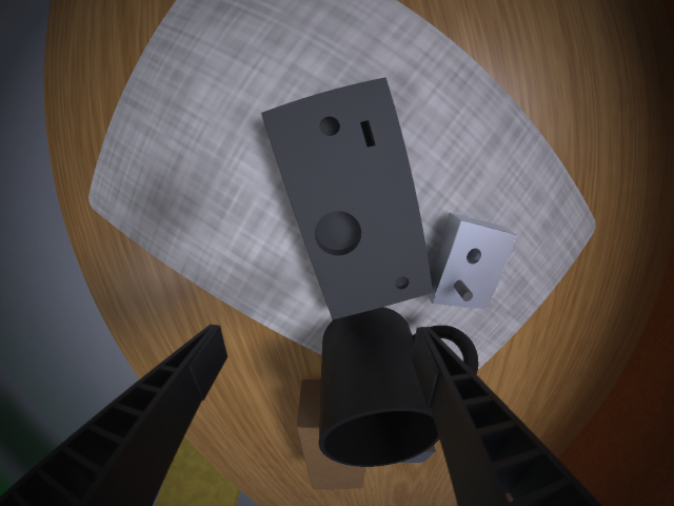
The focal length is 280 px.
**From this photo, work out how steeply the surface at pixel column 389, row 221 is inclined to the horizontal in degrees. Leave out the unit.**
0

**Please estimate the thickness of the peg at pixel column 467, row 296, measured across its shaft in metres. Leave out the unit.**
0.008

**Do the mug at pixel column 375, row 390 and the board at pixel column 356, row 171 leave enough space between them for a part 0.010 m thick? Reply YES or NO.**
NO

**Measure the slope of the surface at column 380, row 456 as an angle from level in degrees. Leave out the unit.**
90

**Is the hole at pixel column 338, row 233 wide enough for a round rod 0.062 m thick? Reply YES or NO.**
NO

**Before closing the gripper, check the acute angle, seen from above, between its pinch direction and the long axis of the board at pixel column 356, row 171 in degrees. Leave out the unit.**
75

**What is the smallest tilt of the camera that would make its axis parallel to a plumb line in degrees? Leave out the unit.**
22

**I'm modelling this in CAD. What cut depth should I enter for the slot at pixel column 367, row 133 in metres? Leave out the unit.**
0.010

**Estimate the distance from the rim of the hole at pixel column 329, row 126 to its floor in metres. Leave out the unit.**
0.008

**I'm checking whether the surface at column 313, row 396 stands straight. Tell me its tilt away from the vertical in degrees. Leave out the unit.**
0

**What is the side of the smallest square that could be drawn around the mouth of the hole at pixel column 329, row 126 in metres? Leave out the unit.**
0.011

